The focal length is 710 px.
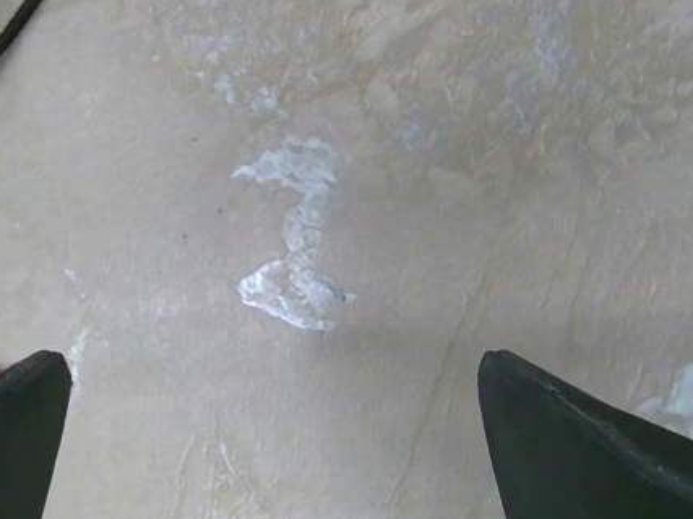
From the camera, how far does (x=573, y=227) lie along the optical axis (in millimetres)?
198

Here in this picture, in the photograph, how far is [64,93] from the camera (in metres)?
0.24

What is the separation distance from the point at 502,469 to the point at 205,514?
120mm

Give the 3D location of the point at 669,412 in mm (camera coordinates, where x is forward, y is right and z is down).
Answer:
(190, 84, 40)

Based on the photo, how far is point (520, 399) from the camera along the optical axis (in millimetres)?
128

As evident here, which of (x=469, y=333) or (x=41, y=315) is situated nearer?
(x=469, y=333)

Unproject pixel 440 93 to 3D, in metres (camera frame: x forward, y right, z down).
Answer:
(0.208, 0.026, -0.047)

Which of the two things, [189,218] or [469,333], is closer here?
[469,333]

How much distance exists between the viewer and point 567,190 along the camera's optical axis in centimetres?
19.9

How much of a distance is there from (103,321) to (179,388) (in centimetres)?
3.6

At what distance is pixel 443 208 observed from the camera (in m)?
0.21

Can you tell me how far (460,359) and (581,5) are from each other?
4.01 inches

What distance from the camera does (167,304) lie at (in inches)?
8.95

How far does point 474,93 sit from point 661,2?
0.05 meters

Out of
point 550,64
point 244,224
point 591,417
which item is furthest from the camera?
point 244,224

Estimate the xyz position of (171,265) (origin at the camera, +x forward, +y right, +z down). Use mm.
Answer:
(228, -58, 2)

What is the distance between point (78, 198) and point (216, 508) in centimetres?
11.5

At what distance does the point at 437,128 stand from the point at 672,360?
0.291ft

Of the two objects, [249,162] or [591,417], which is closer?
[591,417]

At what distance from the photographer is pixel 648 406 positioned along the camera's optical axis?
0.628 feet

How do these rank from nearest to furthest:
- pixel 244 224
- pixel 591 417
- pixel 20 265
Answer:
pixel 591 417, pixel 244 224, pixel 20 265

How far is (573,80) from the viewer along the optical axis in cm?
19.9

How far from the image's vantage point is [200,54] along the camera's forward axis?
228 mm
